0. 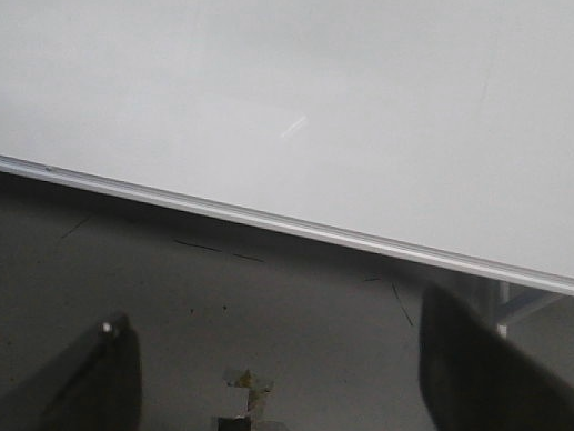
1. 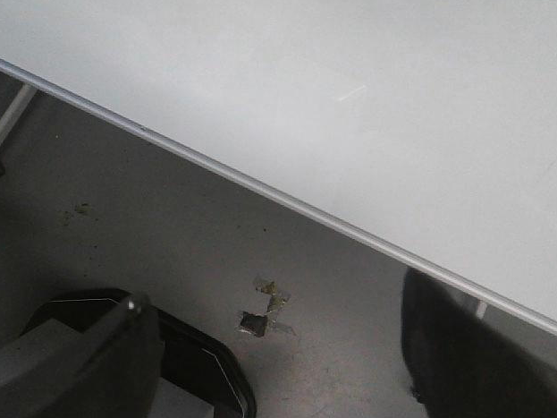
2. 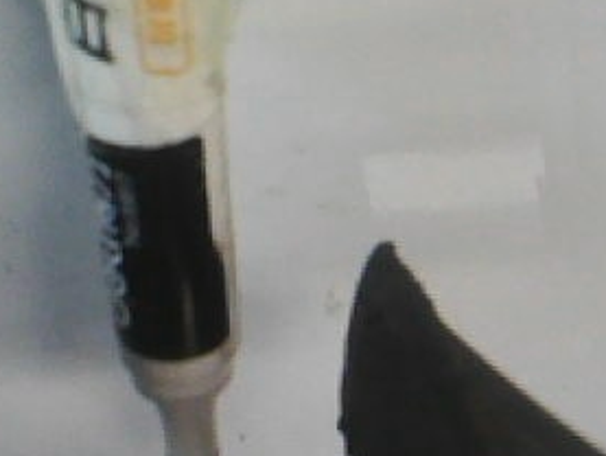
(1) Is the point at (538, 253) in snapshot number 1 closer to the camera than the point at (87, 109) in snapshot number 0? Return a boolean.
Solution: True
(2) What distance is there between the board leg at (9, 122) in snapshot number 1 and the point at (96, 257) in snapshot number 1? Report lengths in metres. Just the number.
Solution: 0.430
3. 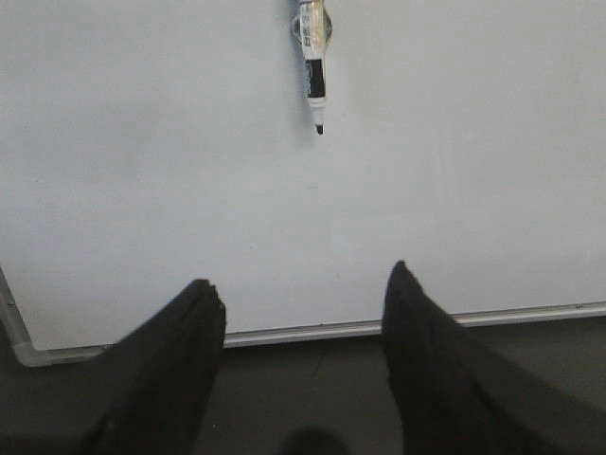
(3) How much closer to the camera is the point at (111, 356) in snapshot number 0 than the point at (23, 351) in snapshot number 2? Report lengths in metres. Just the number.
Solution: 0.070
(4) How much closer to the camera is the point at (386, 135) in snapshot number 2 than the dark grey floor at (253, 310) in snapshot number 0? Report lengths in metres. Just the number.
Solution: 0.995
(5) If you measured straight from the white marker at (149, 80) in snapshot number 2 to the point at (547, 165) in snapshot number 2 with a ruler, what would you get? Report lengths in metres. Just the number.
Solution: 0.066
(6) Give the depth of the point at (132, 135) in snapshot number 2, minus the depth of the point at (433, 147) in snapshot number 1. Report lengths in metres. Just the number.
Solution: -0.247
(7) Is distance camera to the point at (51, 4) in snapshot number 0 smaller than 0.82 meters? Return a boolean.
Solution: True
